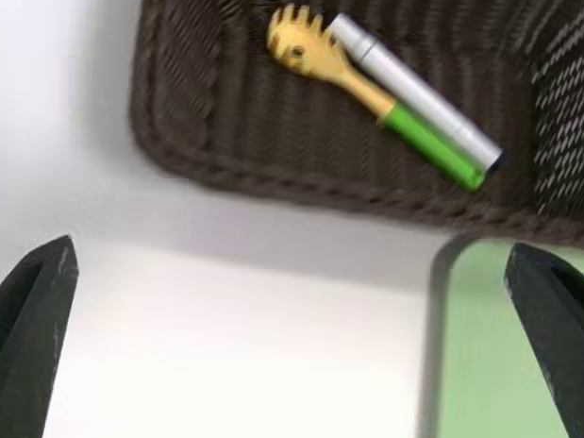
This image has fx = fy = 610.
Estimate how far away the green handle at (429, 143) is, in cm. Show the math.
Physical size ≈ 7.9 cm
Edge pixels: (390, 111), (479, 185)
Size in pixels = √((479 − 390)² + (185 − 111)²) = 116 px
Depth = focal length × physical size / size in pixels = 610 × 7.9 / 116 = 41.5 cm
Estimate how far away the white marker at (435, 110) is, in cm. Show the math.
Physical size ≈ 14.6 cm
Edge pixels: (332, 21), (495, 162)
Size in pixels = √((495 − 332)² + (162 − 21)²) = 216 px
Depth = focal length × physical size / size in pixels = 610 × 14.6 / 216 = 41.2 cm
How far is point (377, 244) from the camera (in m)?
0.413
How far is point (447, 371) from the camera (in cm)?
39.1
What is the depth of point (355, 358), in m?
0.391
